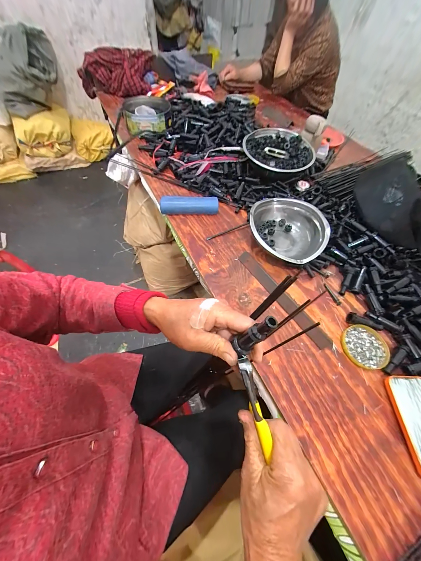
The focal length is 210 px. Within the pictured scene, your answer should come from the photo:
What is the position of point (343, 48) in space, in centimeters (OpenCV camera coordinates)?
(96.4, -168.8, 150.7)

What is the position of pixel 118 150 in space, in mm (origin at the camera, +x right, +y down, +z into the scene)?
(-343, -486, 777)

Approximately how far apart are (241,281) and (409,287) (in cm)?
37.0

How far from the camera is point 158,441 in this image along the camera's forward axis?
1.334ft

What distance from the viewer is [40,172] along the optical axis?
1811mm

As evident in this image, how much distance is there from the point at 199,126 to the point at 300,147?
1.211ft

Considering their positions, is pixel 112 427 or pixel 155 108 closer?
pixel 112 427

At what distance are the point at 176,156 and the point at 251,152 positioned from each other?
0.920 ft

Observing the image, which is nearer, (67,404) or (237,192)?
(67,404)

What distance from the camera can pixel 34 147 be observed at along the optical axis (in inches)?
68.46

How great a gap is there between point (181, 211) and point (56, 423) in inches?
20.78

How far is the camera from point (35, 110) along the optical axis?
1657 millimetres

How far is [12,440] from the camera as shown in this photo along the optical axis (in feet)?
0.518

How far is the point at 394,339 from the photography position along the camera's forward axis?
0.430 meters

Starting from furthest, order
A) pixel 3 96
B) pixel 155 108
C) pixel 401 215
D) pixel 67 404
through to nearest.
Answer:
pixel 3 96 → pixel 155 108 → pixel 401 215 → pixel 67 404

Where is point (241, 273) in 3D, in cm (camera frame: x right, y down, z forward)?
(7.6, -1.7, 50.3)

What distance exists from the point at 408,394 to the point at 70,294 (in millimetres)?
587

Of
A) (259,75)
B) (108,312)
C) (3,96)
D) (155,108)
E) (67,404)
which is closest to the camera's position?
(67,404)

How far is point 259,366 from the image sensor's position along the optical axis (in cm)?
38.6

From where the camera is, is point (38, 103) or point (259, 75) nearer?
point (259, 75)

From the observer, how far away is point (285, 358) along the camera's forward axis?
398 mm

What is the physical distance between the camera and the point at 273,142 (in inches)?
28.52

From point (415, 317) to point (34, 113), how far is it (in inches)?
102.65
